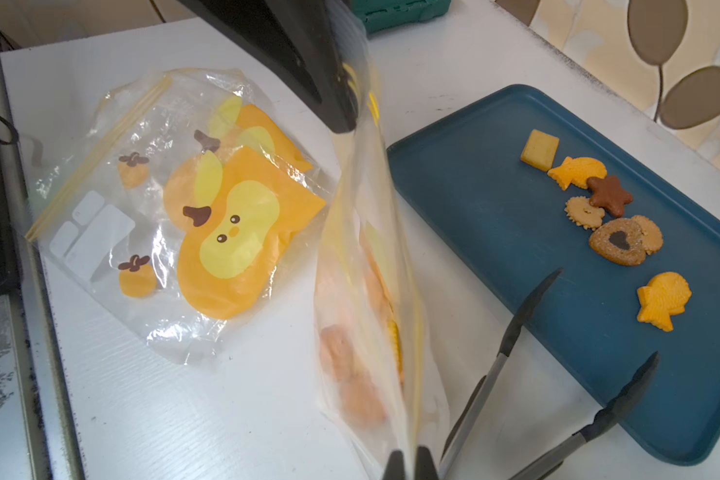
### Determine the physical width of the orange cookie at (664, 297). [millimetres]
45 millimetres.

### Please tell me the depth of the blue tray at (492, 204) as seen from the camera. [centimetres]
35.2 centimetres.

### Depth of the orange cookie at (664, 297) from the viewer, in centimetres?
30.5 centimetres.

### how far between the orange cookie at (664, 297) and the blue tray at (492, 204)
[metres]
0.180 metres.

